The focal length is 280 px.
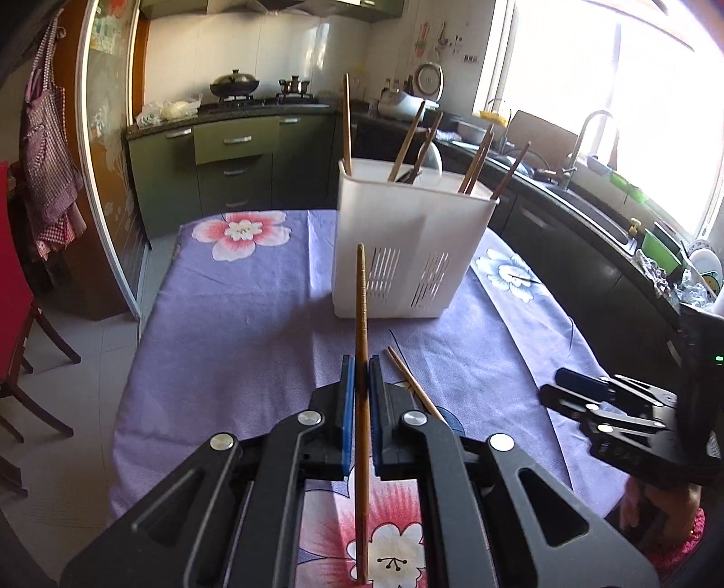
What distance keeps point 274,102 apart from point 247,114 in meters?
0.312

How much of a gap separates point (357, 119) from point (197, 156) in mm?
891

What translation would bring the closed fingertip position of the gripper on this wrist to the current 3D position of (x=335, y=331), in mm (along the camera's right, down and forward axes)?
(-25, 2, 159)

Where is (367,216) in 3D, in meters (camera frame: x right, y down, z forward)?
(0.006, -0.064, 0.219)

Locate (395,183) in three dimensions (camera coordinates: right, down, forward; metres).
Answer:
(0.027, -0.086, 0.200)

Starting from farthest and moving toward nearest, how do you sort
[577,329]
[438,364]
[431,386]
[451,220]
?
[577,329] → [438,364] → [431,386] → [451,220]

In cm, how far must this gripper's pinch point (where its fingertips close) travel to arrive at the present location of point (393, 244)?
14.0

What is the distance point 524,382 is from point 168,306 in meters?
0.425

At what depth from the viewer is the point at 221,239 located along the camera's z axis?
389 mm

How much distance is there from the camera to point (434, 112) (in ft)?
3.666

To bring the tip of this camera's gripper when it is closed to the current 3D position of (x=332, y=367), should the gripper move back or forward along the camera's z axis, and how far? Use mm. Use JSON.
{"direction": "forward", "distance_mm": 126}

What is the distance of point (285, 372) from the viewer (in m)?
0.245

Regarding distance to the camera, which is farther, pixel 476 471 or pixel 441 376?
pixel 441 376

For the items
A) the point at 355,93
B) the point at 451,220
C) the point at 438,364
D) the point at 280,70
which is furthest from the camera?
the point at 355,93

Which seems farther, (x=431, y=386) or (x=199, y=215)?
(x=199, y=215)

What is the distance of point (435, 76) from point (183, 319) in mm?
1716

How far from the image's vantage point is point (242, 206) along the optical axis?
5.274ft

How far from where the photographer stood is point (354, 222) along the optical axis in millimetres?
222

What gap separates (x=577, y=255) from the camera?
59.4 cm

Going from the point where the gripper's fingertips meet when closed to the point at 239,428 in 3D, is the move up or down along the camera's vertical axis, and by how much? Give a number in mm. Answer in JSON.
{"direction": "down", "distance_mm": 74}

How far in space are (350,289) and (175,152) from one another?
60.49 inches

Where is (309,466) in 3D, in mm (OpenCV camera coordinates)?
(-13, 45, 63)

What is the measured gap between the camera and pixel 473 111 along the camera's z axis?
1263 millimetres

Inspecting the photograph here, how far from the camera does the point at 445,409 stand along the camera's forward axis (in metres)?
0.237

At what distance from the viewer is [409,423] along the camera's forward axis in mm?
72

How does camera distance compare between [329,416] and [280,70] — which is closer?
[329,416]

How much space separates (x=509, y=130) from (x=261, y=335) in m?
1.477
